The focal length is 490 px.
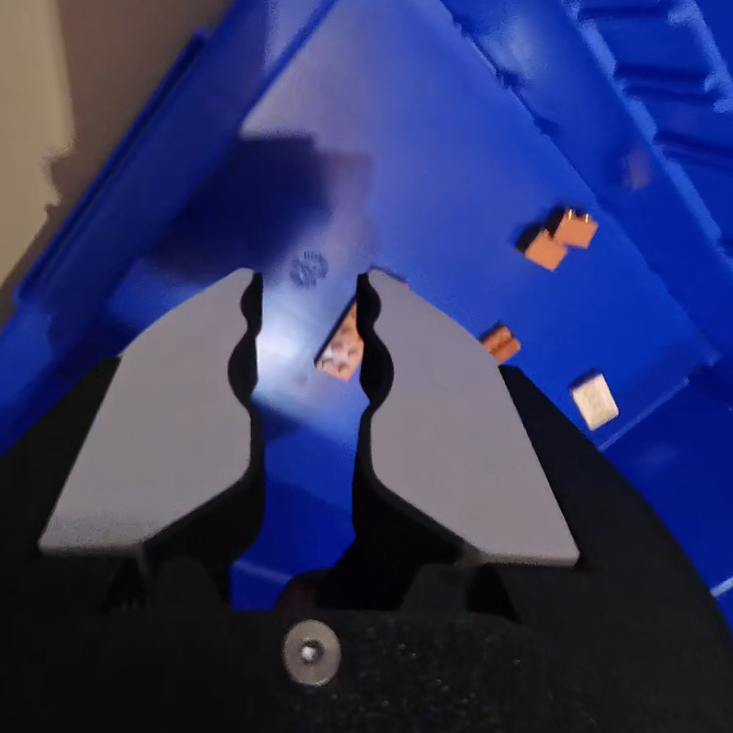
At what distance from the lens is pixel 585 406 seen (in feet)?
0.88

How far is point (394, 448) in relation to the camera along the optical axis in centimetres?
8.0

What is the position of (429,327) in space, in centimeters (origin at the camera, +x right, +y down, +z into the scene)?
(1.3, -0.9, 10.7)

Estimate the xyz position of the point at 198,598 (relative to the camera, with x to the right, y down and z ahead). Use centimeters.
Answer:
(-2.0, 2.6, 5.9)

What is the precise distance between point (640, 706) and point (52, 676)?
5.7cm

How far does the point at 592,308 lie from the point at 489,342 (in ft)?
0.17

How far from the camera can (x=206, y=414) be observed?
81 millimetres

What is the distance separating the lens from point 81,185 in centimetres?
14.1

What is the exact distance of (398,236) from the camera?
0.600 ft

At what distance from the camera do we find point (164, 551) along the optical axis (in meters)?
0.07

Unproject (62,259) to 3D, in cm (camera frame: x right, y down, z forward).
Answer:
(-7.3, -2.6, 10.7)

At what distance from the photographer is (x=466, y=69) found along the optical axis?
0.15 metres

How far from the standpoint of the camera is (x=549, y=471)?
81 mm

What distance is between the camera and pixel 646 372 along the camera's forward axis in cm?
27.1
